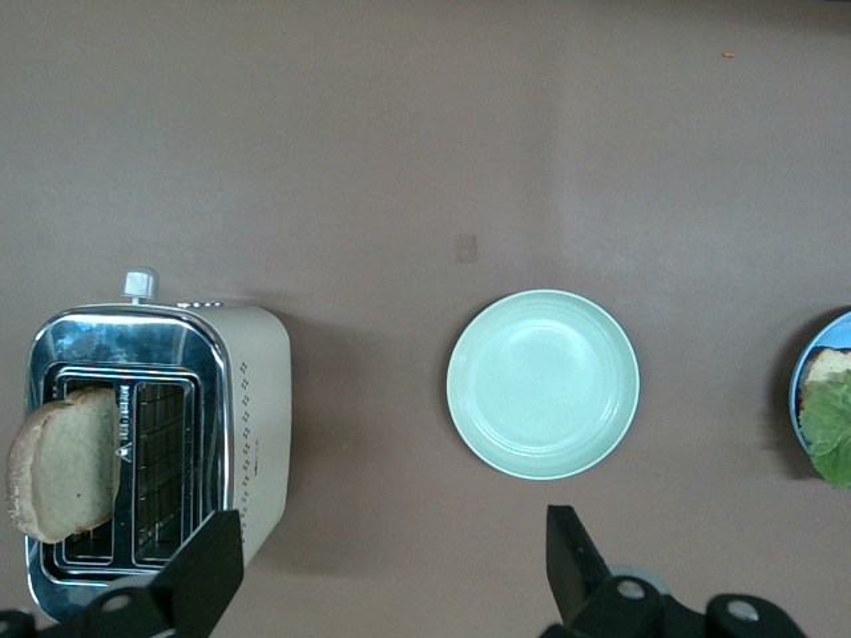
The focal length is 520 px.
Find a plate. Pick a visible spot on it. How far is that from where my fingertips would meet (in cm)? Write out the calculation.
Where the fingertips would meet: at (397, 519), depth ~ 16.4 cm
Plate: at (541, 375), depth ~ 54.8 cm
Forward = object depth - fingertip depth = 54.8 - 16.4 = 38.4 cm
Right of the fingertips ~ 12.9 cm
Down from the fingertips ~ -0.8 cm
Distance = sqrt(forward**2 + right**2 + down**2) = sqrt(38.4**2 + 12.9**2 + (-0.8)**2) = 40.5 cm
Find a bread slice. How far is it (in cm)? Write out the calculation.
Pixel: (63, 464)
Edges: (63, 400), (63, 538)
Apparent span = 538 - 400 = 138 px
Physical span ~ 9.7 cm
Distance from the camera = focal length * physical span / apparent span = 520 * 9.7 / 138 = 36.6 cm
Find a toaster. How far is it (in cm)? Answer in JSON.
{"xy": [196, 371], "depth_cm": 37.3}
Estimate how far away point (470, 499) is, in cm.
56.3
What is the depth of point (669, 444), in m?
0.560
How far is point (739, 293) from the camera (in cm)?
55.2
